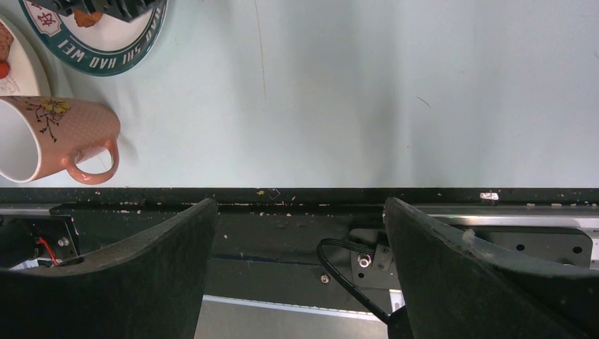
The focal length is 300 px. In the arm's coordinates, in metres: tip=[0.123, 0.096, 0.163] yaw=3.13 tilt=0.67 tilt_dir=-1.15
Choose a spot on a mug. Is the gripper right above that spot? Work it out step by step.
Mug: at (61, 130)
Spot straight below the gripper: (353, 145)
Gap right in the picture ≈ -0.267 m
Gap up in the picture ≈ 0.016 m
Picture right, in the arm's axes = (cos(yaw), sin(yaw)) = (cos(3.13), sin(3.13)) = (-1.000, 0.012)
Picture up, in the arm's axes = (-sin(yaw), cos(yaw)) = (-0.012, -1.000)
Move = gap right * picture right + gap up * picture up = -0.267 * (-1.000, 0.012) + 0.016 * (-0.012, -1.000) = (0.267, -0.019) m
Goal = tip + move = (0.123, 0.096) + (0.267, -0.019) = (0.390, 0.077) m
Distance to move = sqrt(0.267^2 + (-0.019)^2) = 0.268 m
Lined up (within 0.02 m)? 0.268 >= 0.02, so no
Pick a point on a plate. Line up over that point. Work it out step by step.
Plate: at (102, 49)
Spot straight below the gripper: (353, 145)
Gap right in the picture ≈ -0.277 m
Gap up in the picture ≈ 0.095 m
Picture right, in the arm's axes = (cos(yaw), sin(yaw)) = (cos(3.13), sin(3.13)) = (-1.000, 0.012)
Picture up, in the arm's axes = (-sin(yaw), cos(yaw)) = (-0.012, -1.000)
Move = gap right * picture right + gap up * picture up = -0.277 * (-1.000, 0.012) + 0.095 * (-0.012, -1.000) = (0.276, -0.098) m
Goal = tip + move = (0.123, 0.096) + (0.276, -0.098) = (0.399, -0.002) m
Distance to move = sqrt(0.276^2 + (-0.098)^2) = 0.293 m
Already lined up (within 0.02 m)? 0.293 >= 0.02, so no
